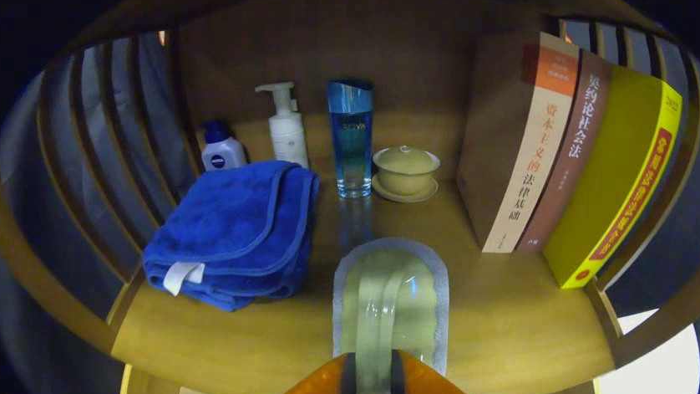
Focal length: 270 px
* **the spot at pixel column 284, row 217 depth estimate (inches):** 10.1
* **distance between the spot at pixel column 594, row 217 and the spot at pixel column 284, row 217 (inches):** 11.8
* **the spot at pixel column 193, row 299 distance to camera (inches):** 9.5
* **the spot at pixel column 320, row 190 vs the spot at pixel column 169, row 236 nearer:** spot at pixel column 169, row 236
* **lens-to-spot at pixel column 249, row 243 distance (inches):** 9.1
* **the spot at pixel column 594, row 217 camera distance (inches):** 7.1
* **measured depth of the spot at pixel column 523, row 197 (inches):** 9.1
